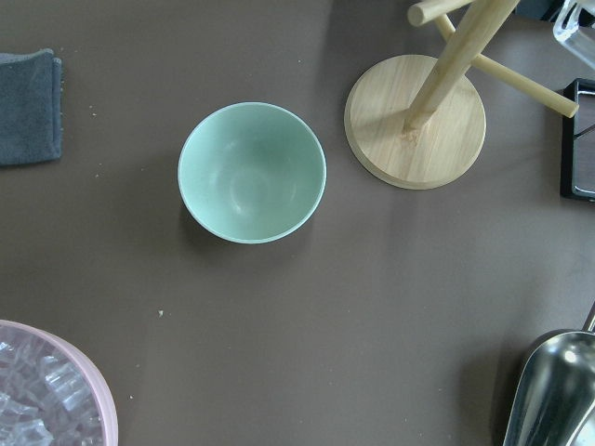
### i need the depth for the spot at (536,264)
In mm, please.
440 mm

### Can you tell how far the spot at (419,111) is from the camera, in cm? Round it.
42 cm

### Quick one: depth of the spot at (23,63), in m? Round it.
0.46 m

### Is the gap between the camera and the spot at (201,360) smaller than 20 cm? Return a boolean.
false

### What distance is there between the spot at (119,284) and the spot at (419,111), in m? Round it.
0.34 m

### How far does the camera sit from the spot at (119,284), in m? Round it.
0.43 m

